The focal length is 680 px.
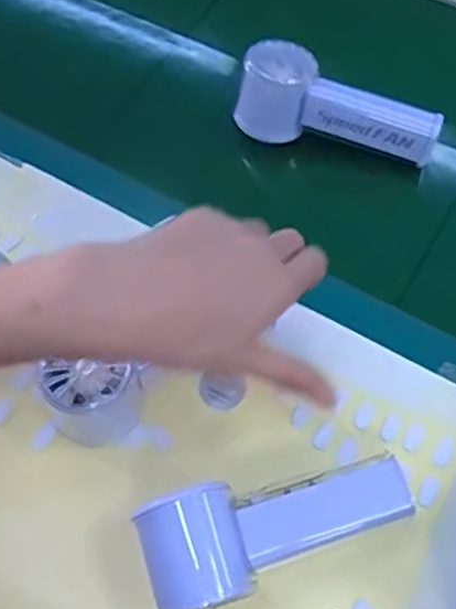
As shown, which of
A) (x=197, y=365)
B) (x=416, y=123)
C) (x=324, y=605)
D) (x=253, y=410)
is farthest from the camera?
(x=416, y=123)

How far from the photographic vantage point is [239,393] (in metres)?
0.438

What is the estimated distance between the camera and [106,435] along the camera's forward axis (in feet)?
1.406

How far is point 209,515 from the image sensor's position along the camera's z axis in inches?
14.35

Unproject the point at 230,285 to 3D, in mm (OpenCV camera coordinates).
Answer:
(1, -9, 323)

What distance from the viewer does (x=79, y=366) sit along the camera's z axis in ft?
1.307

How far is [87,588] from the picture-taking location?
0.404 meters

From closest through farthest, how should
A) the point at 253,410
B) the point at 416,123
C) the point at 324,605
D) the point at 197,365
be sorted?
1. the point at 197,365
2. the point at 324,605
3. the point at 253,410
4. the point at 416,123

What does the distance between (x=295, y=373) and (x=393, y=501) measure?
9.7 cm

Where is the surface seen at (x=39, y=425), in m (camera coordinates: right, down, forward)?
(-0.119, 0.076, 0.436)

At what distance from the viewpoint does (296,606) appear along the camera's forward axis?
39.1cm

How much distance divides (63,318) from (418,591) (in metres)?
0.253

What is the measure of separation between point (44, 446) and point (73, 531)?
55mm

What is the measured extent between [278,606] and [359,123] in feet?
1.093

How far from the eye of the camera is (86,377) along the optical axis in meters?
0.395

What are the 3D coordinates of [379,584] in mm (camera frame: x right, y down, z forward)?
(85, 156, 392)

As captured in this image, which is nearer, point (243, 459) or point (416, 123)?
point (243, 459)

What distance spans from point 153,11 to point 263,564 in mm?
876

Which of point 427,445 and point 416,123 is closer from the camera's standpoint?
point 427,445

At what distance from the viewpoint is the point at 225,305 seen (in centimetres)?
32.1

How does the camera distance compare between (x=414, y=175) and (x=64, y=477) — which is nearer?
(x=64, y=477)

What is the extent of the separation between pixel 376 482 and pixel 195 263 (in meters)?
0.169

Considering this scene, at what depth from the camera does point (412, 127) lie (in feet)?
1.626
